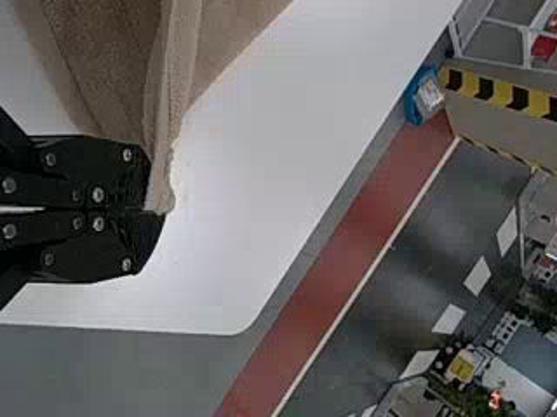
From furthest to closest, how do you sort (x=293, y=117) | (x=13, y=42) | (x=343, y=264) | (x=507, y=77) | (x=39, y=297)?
1. (x=343, y=264)
2. (x=507, y=77)
3. (x=293, y=117)
4. (x=39, y=297)
5. (x=13, y=42)

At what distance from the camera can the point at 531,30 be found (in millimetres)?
1661

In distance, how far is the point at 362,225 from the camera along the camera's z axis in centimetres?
254.9

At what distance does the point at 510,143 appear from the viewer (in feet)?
7.943

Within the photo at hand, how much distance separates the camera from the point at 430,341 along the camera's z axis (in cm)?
629.5

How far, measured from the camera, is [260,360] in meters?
2.455

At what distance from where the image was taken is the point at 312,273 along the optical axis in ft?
7.810

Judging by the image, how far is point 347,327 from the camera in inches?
129.13

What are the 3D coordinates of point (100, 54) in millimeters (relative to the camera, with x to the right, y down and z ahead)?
(-135, -116, 288)

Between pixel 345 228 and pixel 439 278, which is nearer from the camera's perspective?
pixel 345 228

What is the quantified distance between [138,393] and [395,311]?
3038 millimetres

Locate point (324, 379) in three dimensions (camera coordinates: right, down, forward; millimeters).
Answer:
(436, 1614, 3536)

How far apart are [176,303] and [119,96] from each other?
0.267m

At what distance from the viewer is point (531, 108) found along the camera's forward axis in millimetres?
1925

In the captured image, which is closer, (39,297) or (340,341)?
(39,297)

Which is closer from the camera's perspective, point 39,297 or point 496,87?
point 39,297

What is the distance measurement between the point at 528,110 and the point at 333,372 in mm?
2798

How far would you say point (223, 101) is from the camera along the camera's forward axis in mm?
383

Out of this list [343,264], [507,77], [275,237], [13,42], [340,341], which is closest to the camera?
[13,42]

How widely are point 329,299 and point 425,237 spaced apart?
1.397m

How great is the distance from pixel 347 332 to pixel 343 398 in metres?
1.443

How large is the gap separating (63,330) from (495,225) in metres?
5.703

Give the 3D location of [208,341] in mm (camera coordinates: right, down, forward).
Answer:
(-363, 689, 1967)
